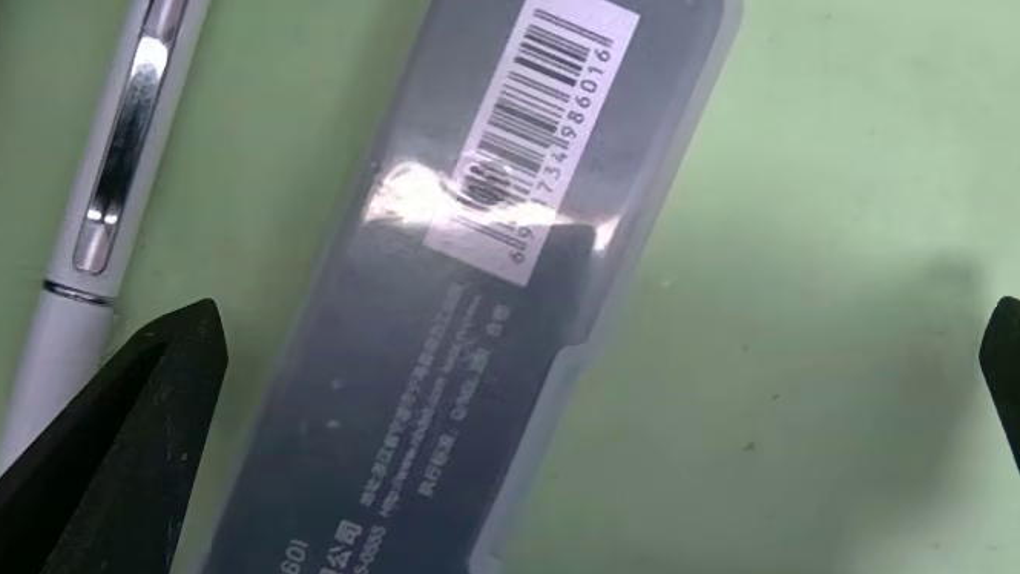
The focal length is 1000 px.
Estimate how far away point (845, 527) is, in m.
0.140
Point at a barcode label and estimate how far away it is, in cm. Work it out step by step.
Location: (543, 102)
Edge pixels: (480, 108), (582, 150)
Span in the image = √((582 − 480)² + (150 − 108)²) = 110 px
Physical span ≈ 1.3 cm
Depth = focal length × physical span ÷ span in the image = 1000 × 1.3 ÷ 110 = 11.8 cm
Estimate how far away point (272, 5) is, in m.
0.136
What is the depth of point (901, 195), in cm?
13.8
